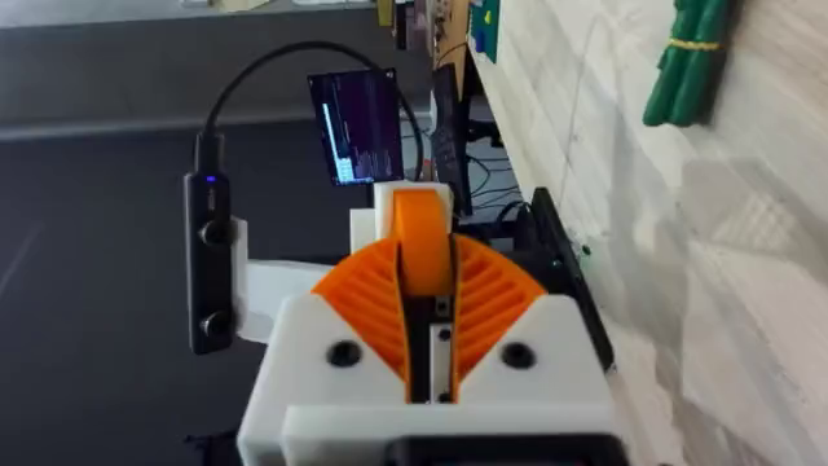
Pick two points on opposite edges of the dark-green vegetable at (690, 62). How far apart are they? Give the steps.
Actual size ≈ 3.1 cm
Edge pixels: (661, 54), (719, 70)
Apparent size = √((719 − 661)² + (70 − 54)²) = 60 px
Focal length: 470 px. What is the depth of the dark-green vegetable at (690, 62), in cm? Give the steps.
Depth = focal length × actual size ÷ apparent size = 470 × 3.1 ÷ 60 = 24.3 cm
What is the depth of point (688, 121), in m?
0.247
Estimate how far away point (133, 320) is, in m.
2.235
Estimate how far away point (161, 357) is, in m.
2.109
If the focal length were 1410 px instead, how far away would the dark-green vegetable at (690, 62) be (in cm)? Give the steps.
Depth = focal length × actual size ÷ apparent size = 1410 × 3.1 ÷ 60 = 72.8 cm
